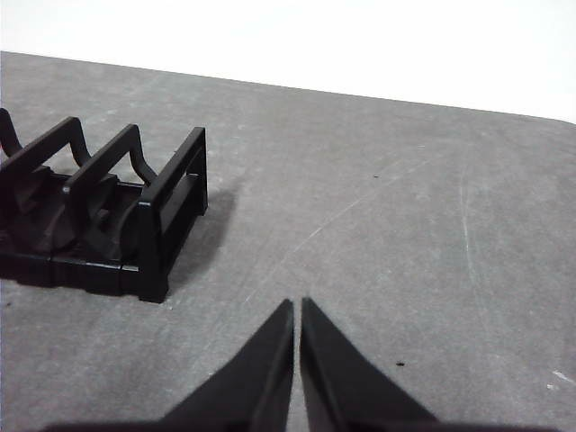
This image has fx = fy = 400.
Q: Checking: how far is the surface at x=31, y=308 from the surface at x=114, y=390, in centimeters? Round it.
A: 9
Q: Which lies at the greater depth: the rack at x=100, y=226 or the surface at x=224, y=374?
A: rack at x=100, y=226
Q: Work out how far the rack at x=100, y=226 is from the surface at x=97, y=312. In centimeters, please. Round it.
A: 6
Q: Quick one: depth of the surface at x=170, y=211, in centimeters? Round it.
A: 28
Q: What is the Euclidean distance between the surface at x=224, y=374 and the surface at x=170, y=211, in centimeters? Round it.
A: 22
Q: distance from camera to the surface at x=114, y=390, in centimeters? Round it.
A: 22
